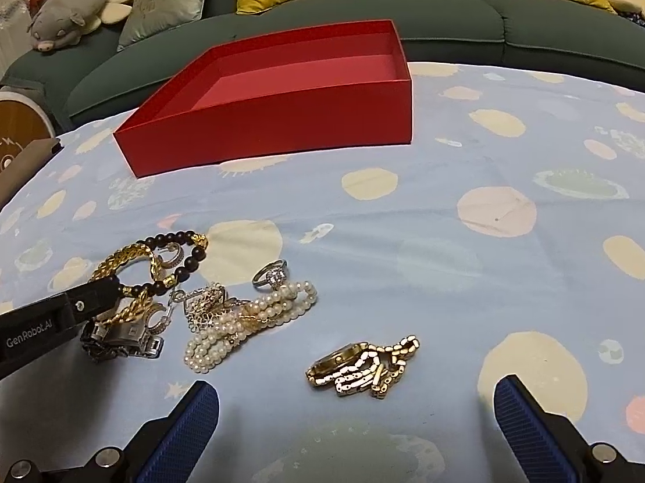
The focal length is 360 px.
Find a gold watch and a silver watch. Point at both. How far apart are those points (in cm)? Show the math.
Gold watch: pixel (362, 363), depth ≈ 13.4 cm
Silver watch: pixel (124, 340), depth ≈ 15.8 cm
Offset in the image plane ≈ 12.4 cm
Depth offset = 15.8 - 13.4 = 2.4 cm
Distance = √(offset in the image plane² + depth offset²) = √(12.4² + 2.4²) = 12.6 cm
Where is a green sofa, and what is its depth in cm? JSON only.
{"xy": [446, 26], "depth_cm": 69.8}
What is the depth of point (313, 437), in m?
0.127
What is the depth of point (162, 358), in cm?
15.5
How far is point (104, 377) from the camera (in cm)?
14.9
